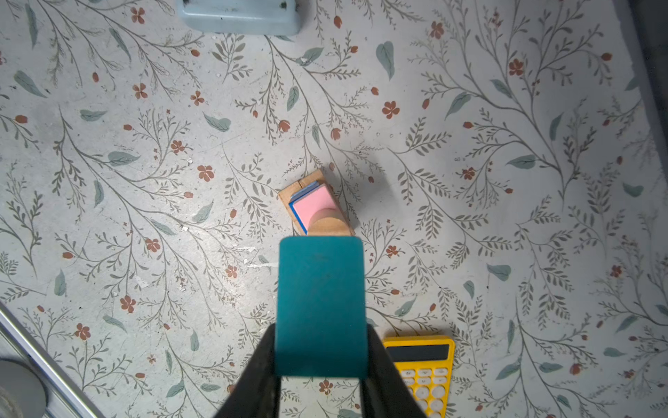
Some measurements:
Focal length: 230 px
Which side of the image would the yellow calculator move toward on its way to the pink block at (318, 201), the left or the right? left
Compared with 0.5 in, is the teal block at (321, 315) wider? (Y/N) Y
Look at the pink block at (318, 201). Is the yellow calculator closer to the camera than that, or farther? farther
